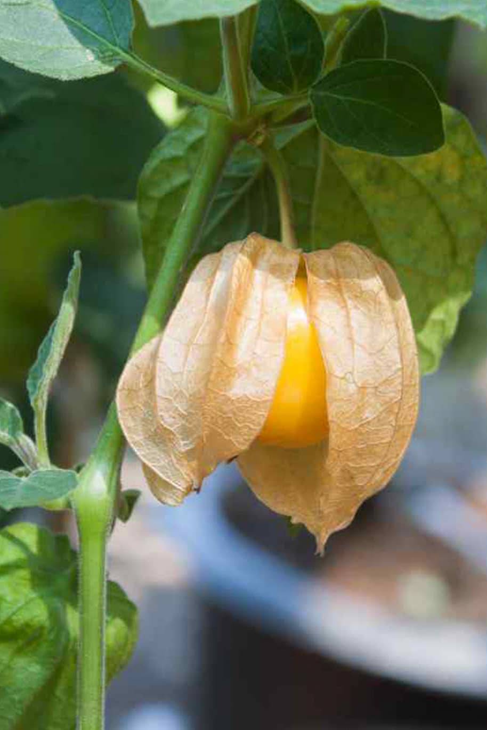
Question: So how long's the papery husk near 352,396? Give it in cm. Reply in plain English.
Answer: I'd guess 3.8 cm.

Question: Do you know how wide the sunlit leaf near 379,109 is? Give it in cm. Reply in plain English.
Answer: I'd say 1.2 cm.

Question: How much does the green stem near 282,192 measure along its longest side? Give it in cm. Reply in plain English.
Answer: Looks like 1.5 cm.

